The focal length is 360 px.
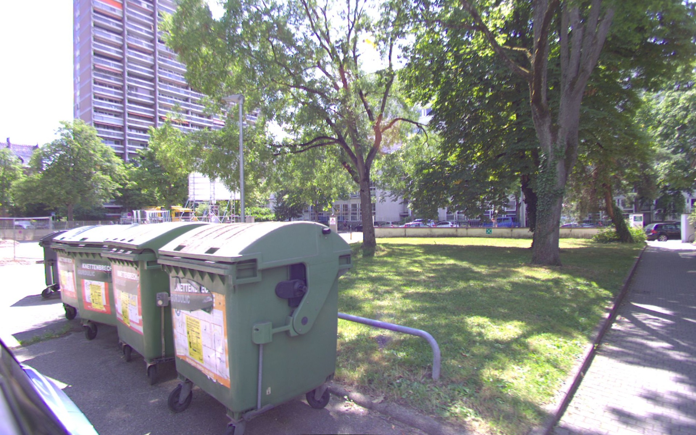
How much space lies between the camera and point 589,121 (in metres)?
11.8

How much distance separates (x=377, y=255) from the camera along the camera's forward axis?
13.7 metres

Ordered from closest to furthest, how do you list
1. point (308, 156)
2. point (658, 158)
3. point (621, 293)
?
1. point (621, 293)
2. point (308, 156)
3. point (658, 158)

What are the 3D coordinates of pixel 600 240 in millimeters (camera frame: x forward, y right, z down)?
(21123, 15090, 1385)

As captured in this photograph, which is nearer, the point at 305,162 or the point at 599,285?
the point at 599,285

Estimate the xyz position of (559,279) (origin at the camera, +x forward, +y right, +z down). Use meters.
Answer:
(7.37, 4.43, 1.26)

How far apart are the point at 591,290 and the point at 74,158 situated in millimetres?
48295

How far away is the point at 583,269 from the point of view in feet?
28.4

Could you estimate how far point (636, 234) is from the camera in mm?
19958

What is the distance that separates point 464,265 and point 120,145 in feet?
279

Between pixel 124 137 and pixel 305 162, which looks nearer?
pixel 305 162

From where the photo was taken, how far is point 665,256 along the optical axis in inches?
533

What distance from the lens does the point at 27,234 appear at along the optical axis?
37.0 meters

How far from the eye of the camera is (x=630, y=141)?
16.9 m

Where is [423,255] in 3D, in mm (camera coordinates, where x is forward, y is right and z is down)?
(13015, 2914, 1367)

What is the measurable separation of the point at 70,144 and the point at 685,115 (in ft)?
178

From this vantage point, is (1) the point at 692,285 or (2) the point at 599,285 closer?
(2) the point at 599,285

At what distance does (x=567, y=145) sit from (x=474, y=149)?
22.0ft

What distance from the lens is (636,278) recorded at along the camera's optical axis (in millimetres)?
8805

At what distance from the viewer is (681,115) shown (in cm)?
2492

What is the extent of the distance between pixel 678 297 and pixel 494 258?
4.83 meters

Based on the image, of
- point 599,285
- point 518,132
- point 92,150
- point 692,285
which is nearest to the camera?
point 599,285

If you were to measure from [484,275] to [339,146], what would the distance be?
37.9 ft
